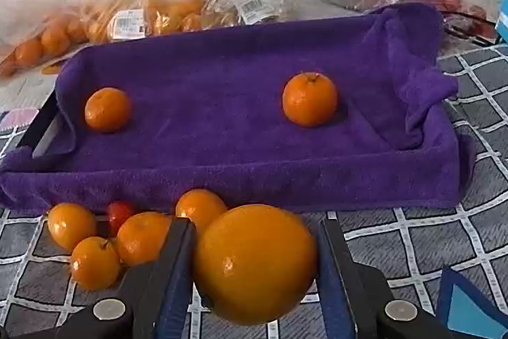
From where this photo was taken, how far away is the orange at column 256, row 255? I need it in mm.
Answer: 100
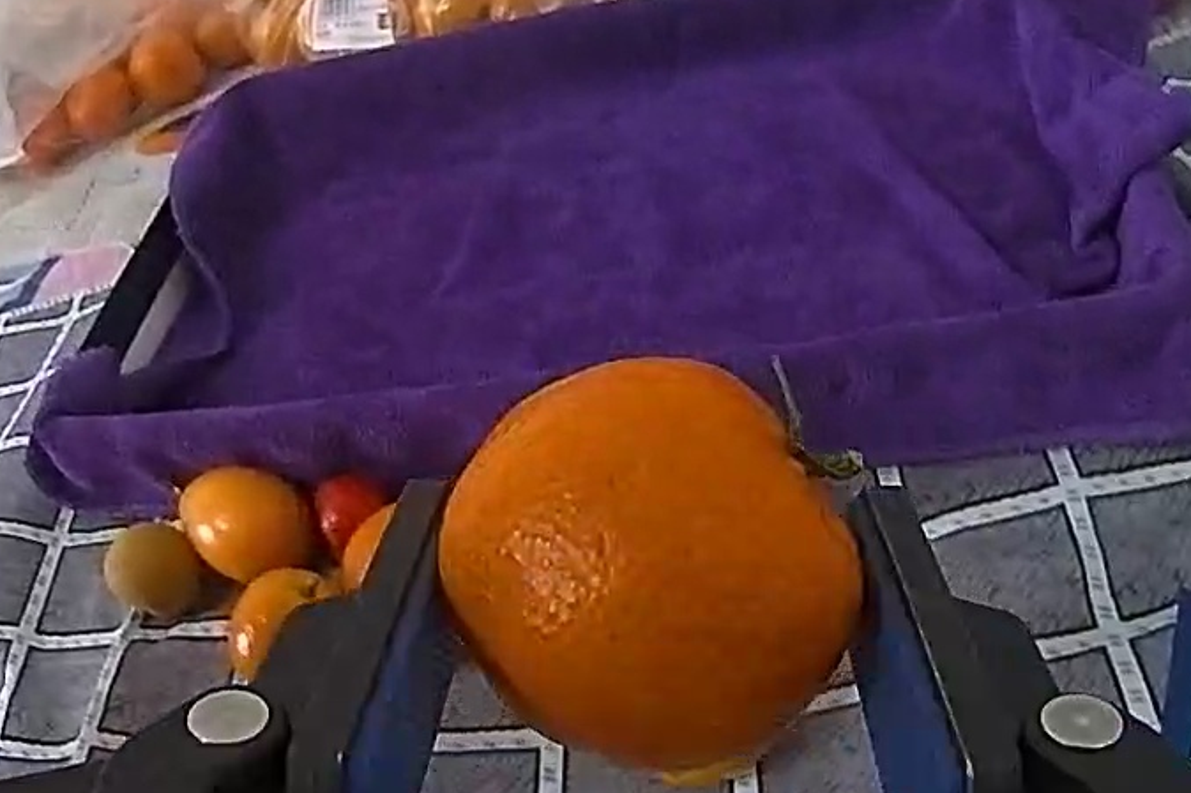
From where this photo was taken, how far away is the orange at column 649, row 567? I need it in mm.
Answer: 92
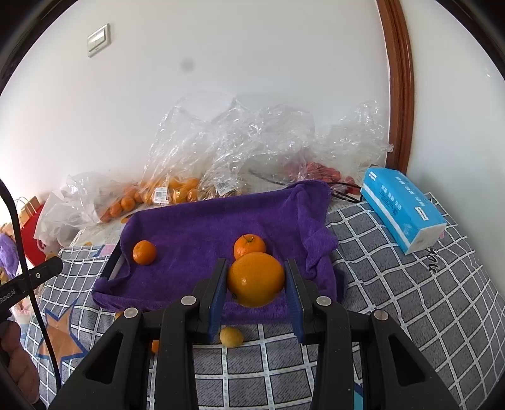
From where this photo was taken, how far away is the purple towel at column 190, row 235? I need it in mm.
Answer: 320
